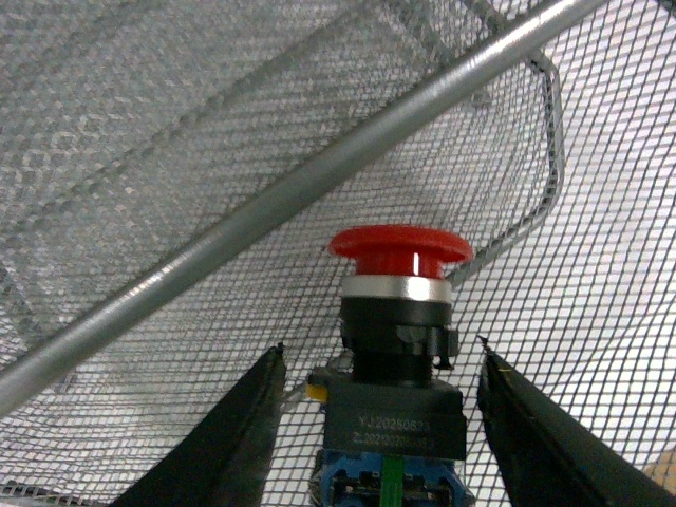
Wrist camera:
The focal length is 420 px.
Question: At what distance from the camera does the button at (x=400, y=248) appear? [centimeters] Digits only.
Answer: 9.0

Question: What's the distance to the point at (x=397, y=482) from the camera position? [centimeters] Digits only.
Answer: 8.3

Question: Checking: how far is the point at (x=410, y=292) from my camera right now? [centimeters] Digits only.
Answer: 8.8

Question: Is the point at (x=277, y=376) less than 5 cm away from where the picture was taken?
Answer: No.

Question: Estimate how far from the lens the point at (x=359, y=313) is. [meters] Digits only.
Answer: 0.090

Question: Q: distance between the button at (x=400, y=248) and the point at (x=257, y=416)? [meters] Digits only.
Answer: 0.044

